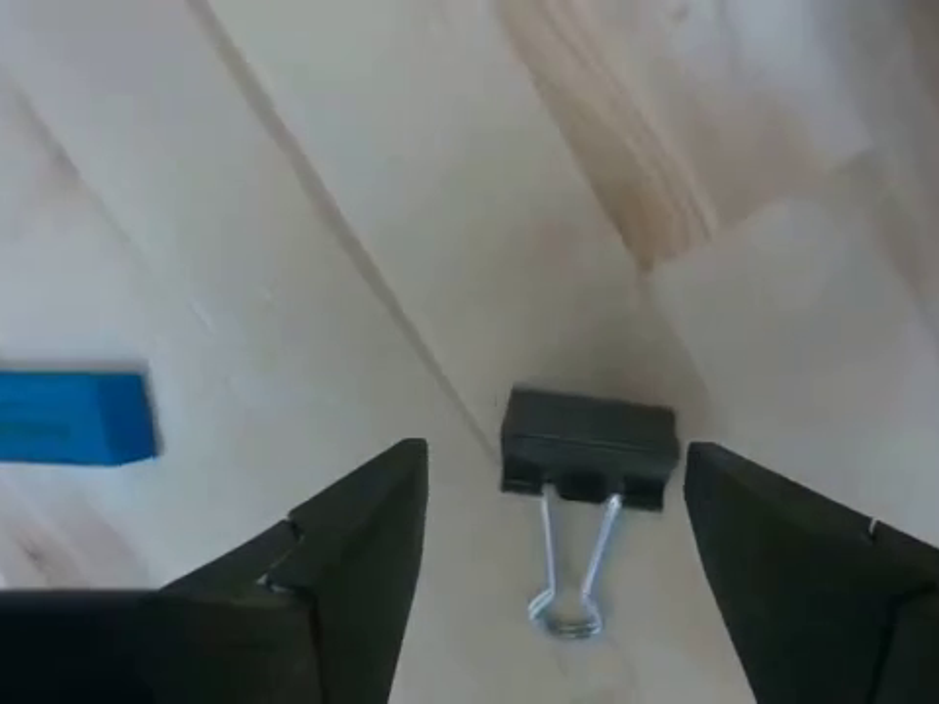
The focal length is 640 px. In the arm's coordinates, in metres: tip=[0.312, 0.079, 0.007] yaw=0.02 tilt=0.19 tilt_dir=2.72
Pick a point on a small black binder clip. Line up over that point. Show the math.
Small black binder clip: at (589, 448)
Going straight down, the gripper lands at: (563, 442)
Offset right in the picture ≈ 0.005 m
Offset up in the picture ≈ -0.001 m
Picture right, in the arm's axes = (cos(yaw), sin(yaw)) = (cos(0.02), sin(0.02)) = (1.000, 0.020)
Picture up, in the arm's axes = (-sin(yaw), cos(yaw)) = (-0.020, 1.000)
Move = offset right × picture right + offset up × picture up = 0.005 × (1.000, 0.020) + (-0.001) × (-0.020, 1.000) = (0.005, -0.001) m
Goal = tip + move = (0.312, 0.079) + (0.005, -0.001) = (0.317, 0.078) m
Distance to move = √(0.005² + (-0.001)²) = 0.005 m
Already lined up (within 0.02 m)? 0.005 < 0.02, so yes
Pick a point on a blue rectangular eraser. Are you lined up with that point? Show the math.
Blue rectangular eraser: at (42, 415)
Going straight down, the gripper lands at: (563, 442)
Offset right in the picture ≈ -0.117 m
Offset up in the picture ≈ -0.005 m, ignoring height (the point only appears above the landing spot because of the viewpoint)
Picture right, in the arm's axes = (cos(yaw), sin(yaw)) = (cos(0.02), sin(0.02)) = (1.000, 0.020)
Picture up, in the arm's axes = (-sin(yaw), cos(yaw)) = (-0.020, 1.000)
Move = offset right × picture right + offset up × picture up = -0.117 × (1.000, 0.020) + (-0.005) × (-0.020, 1.000) = (-0.117, -0.007) m
Goal = tip + move = (0.312, 0.079) + (-0.117, -0.007) = (0.195, 0.072) m
Distance to move = √((-0.117)² + (-0.007)²) = 0.117 m
Lined up (within 0.02 m)? 0.117 ≥ 0.02, so no
